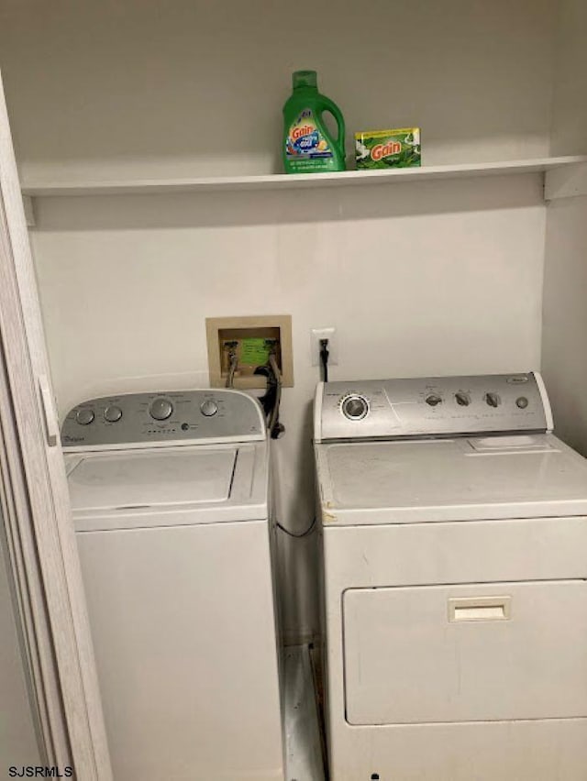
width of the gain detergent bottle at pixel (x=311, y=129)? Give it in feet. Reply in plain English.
My estimate is 0.5 feet.
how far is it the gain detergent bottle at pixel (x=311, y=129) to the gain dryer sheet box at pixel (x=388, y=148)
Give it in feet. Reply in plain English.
Around 0.7 feet, point to point.
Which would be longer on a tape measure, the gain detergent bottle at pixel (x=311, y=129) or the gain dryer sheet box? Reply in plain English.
It'd be the gain detergent bottle.
